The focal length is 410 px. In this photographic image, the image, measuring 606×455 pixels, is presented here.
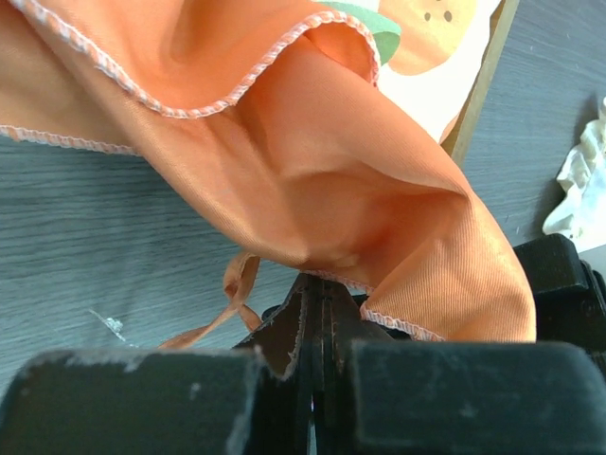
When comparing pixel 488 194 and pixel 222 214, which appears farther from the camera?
pixel 488 194

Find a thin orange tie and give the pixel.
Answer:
(230, 294)

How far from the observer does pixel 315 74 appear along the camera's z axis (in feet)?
0.296

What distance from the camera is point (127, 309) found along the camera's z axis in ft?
0.650

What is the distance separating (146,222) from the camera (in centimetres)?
19.6

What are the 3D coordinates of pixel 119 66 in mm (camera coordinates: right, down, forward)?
(-32, -28, 74)

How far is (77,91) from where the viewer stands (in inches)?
3.44

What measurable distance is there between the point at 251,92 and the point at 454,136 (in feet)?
0.300

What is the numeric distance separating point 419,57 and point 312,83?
0.041 m

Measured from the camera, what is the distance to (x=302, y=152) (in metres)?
0.094

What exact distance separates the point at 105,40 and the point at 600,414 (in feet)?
0.278

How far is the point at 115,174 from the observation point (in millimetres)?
185

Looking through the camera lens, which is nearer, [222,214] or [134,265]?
[222,214]

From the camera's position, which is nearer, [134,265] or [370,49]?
[370,49]

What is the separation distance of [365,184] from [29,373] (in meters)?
0.078

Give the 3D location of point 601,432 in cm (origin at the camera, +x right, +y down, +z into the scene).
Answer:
(2.2, 1.5, 2.9)

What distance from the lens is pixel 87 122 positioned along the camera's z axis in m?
0.093

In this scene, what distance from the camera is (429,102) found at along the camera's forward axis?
0.413 ft
